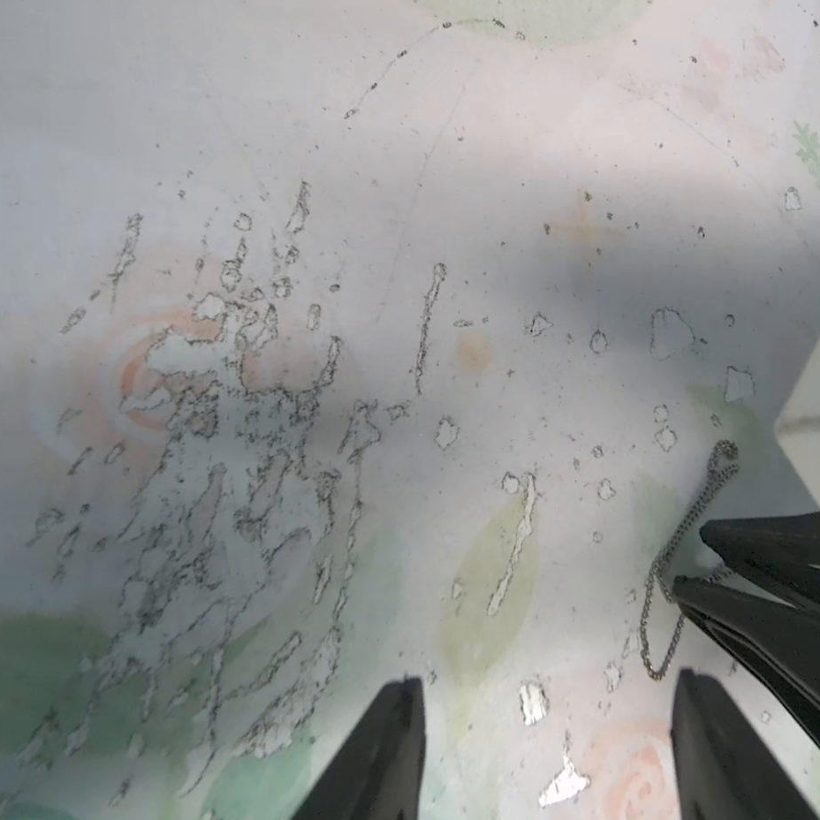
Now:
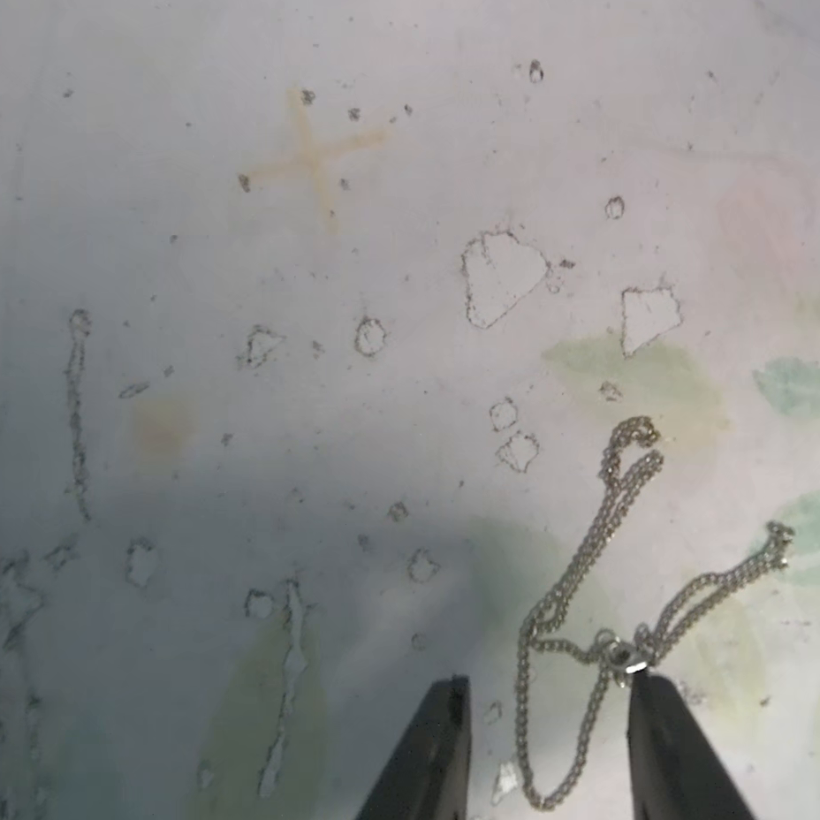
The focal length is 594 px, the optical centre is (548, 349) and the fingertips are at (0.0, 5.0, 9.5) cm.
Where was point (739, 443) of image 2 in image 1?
[776, 474]
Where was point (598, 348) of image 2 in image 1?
[712, 393]
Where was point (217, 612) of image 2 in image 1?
[485, 480]
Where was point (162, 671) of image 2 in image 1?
[444, 508]
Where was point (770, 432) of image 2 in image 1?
[791, 475]
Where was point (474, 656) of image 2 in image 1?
[625, 557]
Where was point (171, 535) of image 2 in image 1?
[467, 421]
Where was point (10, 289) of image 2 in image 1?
[403, 235]
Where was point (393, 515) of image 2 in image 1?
[594, 453]
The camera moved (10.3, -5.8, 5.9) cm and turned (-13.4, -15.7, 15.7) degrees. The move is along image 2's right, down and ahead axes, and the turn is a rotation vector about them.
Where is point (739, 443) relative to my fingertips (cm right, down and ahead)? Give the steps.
Same point in image 1: (776, 474)
Lens distortion: small
Without the rotation = (776, 474) rotated by (13.4, 15.7, -15.7) degrees = (997, 242)
Parallax in x = 997 − 739 = 258 px
Pixels from centre = 997 − 548 = 449 px
Depth = (focal length × move right − pixels from centre × move ahead) / parallax = (594 × 10.3 − 449 × 5.9) / 258 = (6118.2 − 2649.1) / 258 = 3469.1 / 258 = 13.4 cm
Right of the camera = (x − centre x) × depth / focal length = (739 − 548) × 13.4 / 594 = 4.3 cm
Down from the camera = (y − centre y) × depth / focal length = (443 − 349) × 13.4 / 594 = 2.1 cm
From the fingertips = (right, down, depth) − fingertips = (4.3, 2.1, 13.4) − (0.0, 5.0, 9.5) = (4.3, -2.9, 3.9) cm
Between the fingers? no
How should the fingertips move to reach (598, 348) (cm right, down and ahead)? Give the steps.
Same point in image 1: (712, 393)
Lens distortion: small
Without the rotation = (712, 393) rotated by (13.4, 15.7, -15.7) degrees = (897, 173)
Parallax in x = 897 − 598 = 299 px
Pixels from centre = 897 − 548 = 349 px
Depth = (focal length × move right − pixels from centre × move ahead) / parallax = (594 × 10.3 − 349 × 5.9) / 299 = (6118.2 − 2059.1) / 299 = 4059.1 / 299 = 13.6 cm
Right of the camera = (x − centre x) × depth / focal length = (598 − 548) × 13.6 / 594 = 1.1 cm
Down from the camera = (y − centre y) × depth / focal length = (348 − 349) × 13.6 / 594 = 0.0 cm
From the fingertips = (right, down, depth) − fingertips = (1.1, 0.0, 13.6) − (0.0, 5.0, 9.5) = (1.1, -5.0, 4.1) cm
Between the fingers? no
